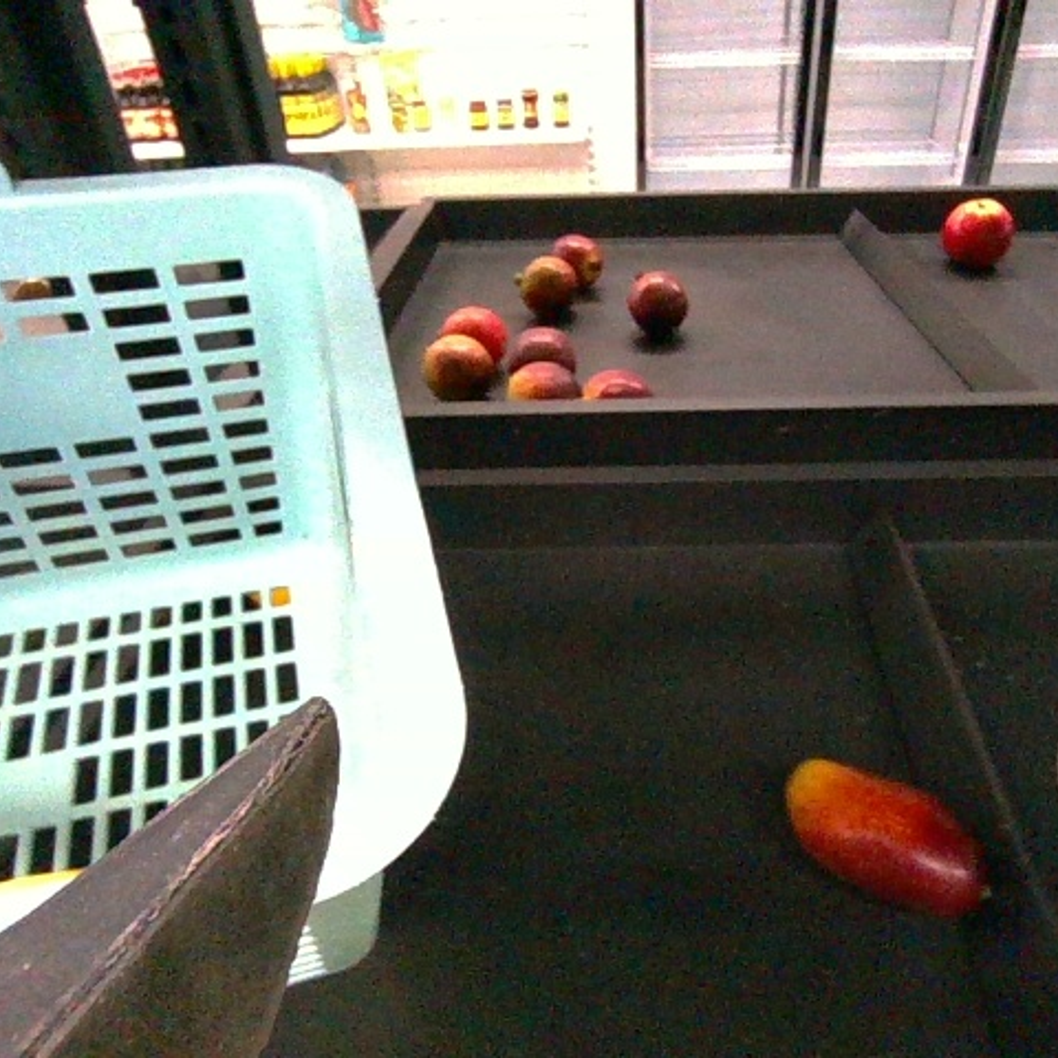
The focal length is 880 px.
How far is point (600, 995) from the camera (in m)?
0.461
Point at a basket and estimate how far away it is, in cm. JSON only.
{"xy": [144, 554], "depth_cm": 42.5}
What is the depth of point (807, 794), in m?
0.516
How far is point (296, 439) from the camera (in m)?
0.402
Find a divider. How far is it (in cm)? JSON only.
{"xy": [924, 682], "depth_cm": 58.1}
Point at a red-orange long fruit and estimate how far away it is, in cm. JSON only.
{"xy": [882, 834], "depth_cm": 48.5}
